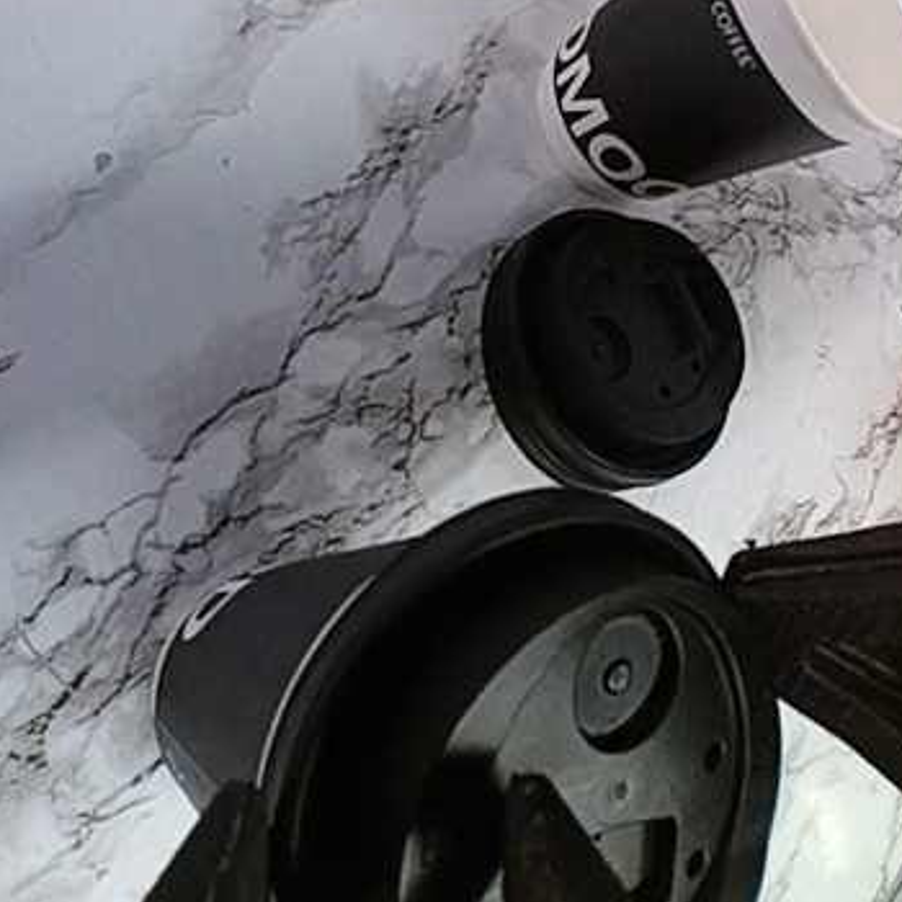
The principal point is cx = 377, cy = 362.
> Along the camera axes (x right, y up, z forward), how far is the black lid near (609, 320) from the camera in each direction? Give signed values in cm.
(6.8, 1.2, 24.7)
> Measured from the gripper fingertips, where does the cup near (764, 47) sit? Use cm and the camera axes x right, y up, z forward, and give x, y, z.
(9.9, 13.4, 10.8)
